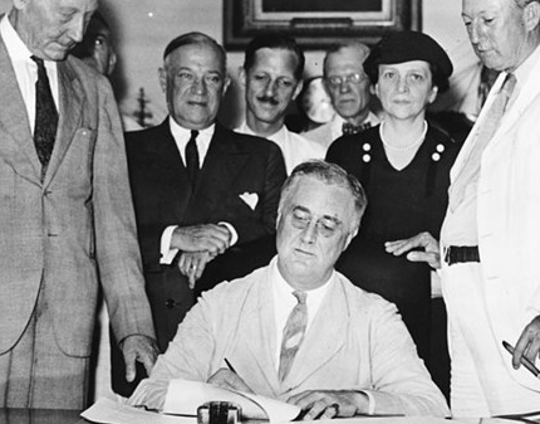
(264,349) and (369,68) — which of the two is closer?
(264,349)

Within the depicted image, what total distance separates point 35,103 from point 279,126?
5.23ft

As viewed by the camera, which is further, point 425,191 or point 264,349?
point 425,191

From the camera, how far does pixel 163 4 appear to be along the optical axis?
275 inches

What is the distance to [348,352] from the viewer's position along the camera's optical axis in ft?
11.0

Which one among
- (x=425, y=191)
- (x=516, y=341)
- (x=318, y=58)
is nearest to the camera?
(x=516, y=341)

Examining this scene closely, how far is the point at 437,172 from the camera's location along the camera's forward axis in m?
4.23

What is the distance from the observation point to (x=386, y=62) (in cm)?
434

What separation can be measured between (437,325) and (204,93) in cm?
124

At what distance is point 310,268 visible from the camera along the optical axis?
3424 mm

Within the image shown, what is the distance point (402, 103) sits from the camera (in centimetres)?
428

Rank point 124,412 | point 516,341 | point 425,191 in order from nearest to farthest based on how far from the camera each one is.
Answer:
point 124,412
point 516,341
point 425,191

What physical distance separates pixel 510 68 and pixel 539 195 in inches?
17.0

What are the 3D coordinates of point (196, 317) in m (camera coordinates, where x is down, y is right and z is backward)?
(0.29, -0.20, -3.43)

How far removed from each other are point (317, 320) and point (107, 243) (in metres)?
0.85

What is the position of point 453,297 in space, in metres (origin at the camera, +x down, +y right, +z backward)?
(0.25, 0.55, -3.76)

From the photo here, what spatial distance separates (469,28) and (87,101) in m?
1.21

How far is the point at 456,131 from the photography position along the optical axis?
5.86 metres

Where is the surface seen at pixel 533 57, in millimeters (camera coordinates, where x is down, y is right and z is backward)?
(-452, 770, -3669)

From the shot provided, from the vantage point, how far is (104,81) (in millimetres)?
4106

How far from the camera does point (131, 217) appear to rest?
3983 mm

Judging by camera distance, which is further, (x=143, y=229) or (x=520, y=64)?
(x=143, y=229)

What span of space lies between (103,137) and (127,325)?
59 centimetres
